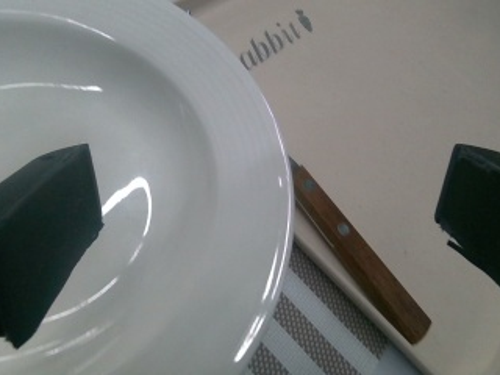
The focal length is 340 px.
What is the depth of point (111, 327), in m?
0.127
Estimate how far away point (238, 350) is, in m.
0.113
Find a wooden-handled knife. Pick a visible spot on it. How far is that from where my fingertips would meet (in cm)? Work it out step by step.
Where the fingertips would meet: pixel (261, 173), depth ≈ 10.8 cm
Wooden-handled knife: pixel (357, 255), depth ≈ 16.0 cm
Forward = object depth - fingertip depth = 16.0 - 10.8 = 5.2 cm
Right of the fingertips ≈ 4.7 cm
Down from the fingertips ≈ 3.7 cm
Straight-line distance = sqrt(forward^2 + right^2 + down^2) = sqrt(5.2^2 + 4.7^2 + 3.7^2) = 7.9 cm
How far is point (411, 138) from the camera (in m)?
0.211
